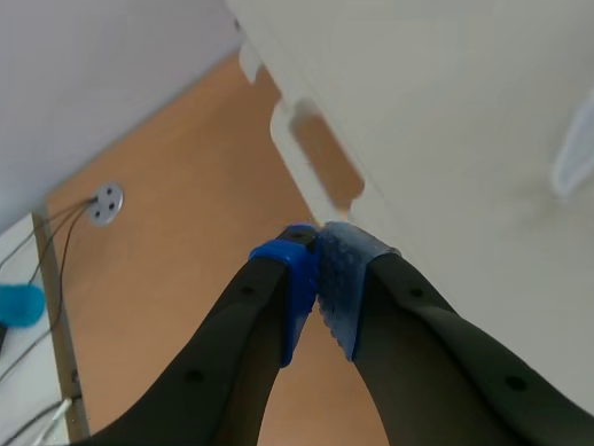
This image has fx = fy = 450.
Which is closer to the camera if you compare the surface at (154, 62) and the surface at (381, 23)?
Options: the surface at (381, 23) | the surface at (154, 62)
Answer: the surface at (381, 23)
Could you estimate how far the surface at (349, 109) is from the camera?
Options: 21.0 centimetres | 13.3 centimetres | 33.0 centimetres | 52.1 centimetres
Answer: 33.0 centimetres
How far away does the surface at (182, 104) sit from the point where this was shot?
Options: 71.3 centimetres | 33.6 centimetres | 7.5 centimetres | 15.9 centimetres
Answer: 71.3 centimetres
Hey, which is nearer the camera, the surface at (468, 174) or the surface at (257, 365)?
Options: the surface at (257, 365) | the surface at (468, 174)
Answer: the surface at (257, 365)
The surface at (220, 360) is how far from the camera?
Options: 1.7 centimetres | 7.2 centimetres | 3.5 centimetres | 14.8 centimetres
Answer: 7.2 centimetres
